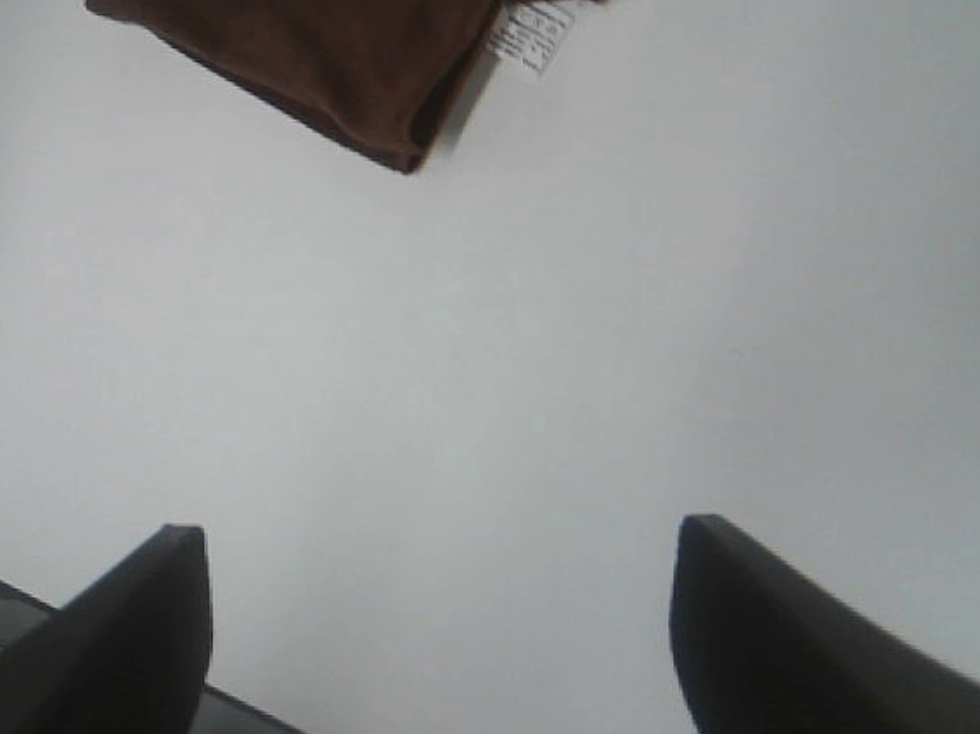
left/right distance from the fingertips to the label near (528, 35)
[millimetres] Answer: 40 mm to the right
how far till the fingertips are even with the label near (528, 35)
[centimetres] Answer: 24.5 cm
